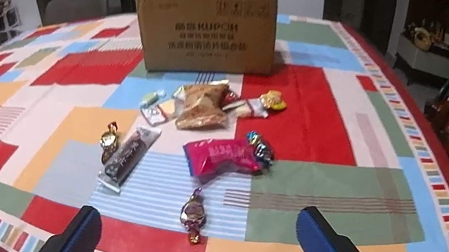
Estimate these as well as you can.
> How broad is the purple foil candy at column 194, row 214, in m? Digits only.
0.023
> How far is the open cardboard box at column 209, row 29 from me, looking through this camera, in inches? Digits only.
15.8
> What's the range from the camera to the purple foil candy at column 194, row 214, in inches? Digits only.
8.9
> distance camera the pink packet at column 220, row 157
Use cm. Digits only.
26.7
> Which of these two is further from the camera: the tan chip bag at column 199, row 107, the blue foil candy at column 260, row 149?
tan chip bag
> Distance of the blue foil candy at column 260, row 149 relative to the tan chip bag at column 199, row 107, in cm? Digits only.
9.5
